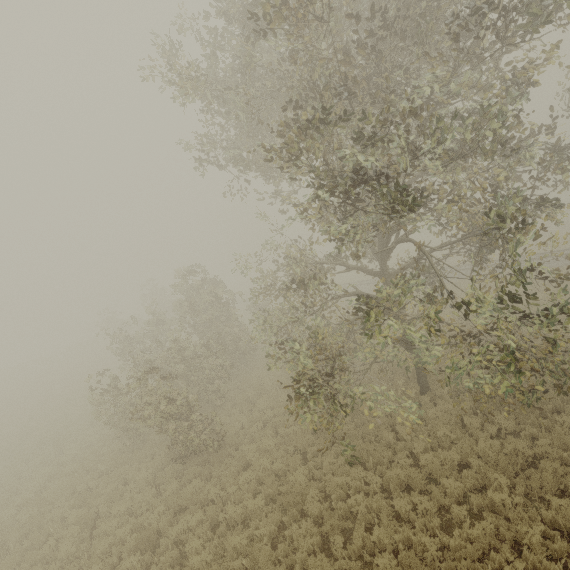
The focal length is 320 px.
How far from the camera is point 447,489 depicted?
335 inches

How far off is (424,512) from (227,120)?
13.0m

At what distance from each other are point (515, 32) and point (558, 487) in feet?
35.9

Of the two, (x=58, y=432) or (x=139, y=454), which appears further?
(x=58, y=432)

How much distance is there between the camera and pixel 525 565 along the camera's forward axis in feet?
21.3

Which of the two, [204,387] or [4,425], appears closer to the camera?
[204,387]

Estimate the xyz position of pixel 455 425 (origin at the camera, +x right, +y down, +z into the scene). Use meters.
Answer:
(5.90, 4.86, 10.96)

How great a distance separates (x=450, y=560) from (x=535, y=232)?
6.98m

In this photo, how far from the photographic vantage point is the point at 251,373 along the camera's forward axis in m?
20.5

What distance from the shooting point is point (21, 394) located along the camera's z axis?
31.7 meters

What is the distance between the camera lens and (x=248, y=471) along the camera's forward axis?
11.6 meters

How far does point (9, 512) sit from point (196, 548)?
947cm

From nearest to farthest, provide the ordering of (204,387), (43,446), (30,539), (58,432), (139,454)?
(30,539)
(139,454)
(204,387)
(43,446)
(58,432)

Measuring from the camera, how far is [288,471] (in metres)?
11.4

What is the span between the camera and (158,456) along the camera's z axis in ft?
45.2

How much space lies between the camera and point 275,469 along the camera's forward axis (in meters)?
11.3

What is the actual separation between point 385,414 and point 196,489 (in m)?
7.40

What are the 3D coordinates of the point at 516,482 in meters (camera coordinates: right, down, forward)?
(6.10, 5.20, 8.32)

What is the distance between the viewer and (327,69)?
7.40 metres

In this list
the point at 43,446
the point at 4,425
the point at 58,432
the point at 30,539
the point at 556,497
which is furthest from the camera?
the point at 4,425

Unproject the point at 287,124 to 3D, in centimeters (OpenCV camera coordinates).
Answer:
(6, -344, 686)

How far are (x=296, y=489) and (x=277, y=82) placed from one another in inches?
529

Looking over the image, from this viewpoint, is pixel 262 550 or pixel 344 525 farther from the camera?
pixel 344 525
